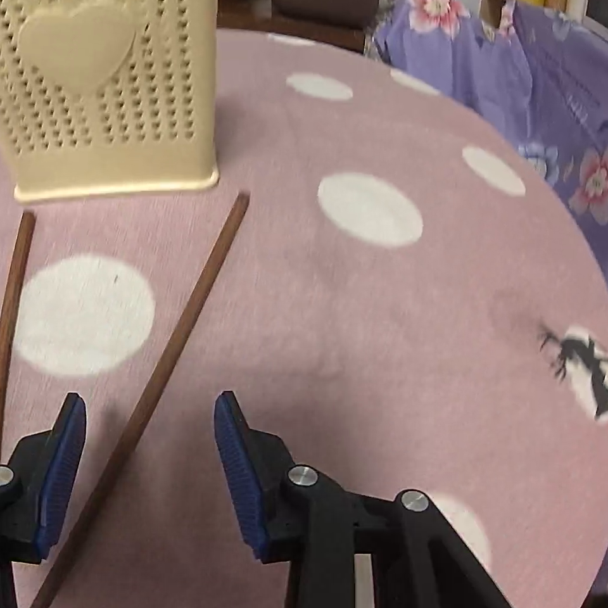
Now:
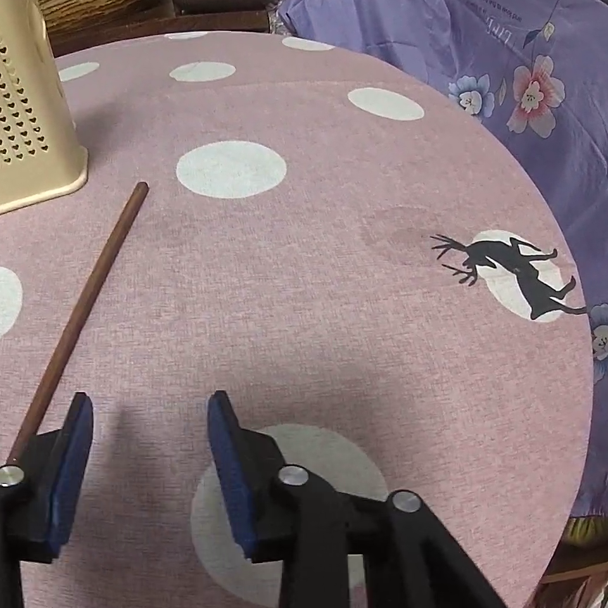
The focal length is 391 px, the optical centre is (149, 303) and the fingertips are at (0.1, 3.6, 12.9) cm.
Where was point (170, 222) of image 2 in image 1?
[322, 258]
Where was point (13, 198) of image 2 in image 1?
[132, 181]
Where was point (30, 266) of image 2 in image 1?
[161, 271]
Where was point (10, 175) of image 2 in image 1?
[137, 154]
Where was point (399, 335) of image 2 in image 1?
[509, 419]
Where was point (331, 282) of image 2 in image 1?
[466, 356]
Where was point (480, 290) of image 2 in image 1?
[566, 384]
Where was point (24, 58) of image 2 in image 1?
[203, 26]
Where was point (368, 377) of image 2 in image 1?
[487, 456]
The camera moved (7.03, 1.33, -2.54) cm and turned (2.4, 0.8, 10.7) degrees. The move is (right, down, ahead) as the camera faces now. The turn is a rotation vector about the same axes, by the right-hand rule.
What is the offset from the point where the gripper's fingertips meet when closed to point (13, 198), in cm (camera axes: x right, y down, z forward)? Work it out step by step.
Same point in image 1: (132, 181)
Lens distortion: too large to triangulate
Depth ≈ 25.9 cm
Right of the camera ≈ -9.7 cm
Down from the camera ≈ -7.5 cm
Offset = (right, down, depth) − fingertips = (-9.7, -7.5, 25.9) − (0.1, 3.6, 12.9) = (-9.8, -11.1, 13.0) cm
Is that point where the fingertips would close? no
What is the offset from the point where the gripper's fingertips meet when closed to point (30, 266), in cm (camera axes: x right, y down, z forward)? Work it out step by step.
Same point in image 1: (161, 271)
Lens distortion: small
Corrected for the turn = (161, 271) rotated by (-2.4, -0.8, -10.7) degrees = (151, 286)
Disparity in x = 151 − 30 = 121 px
Pixels from centre = 151 − 149 = 2 px
Depth = (focal length × move right − pixels from centre × move ahead) / disparity = (391 × 7.03 − 2 × (-2.54)) / 121 = (2748.73 − (-5.08)) / 121 = 2753.81 / 121 = 22.8 cm
Right of the camera ≈ -7.2 cm
Down from the camera ≈ -2.3 cm
Offset = (right, down, depth) − fingertips = (-7.2, -2.3, 22.8) − (0.1, 3.6, 12.9) = (-7.3, -5.9, 9.9) cm
Is that point where the fingertips would close? no
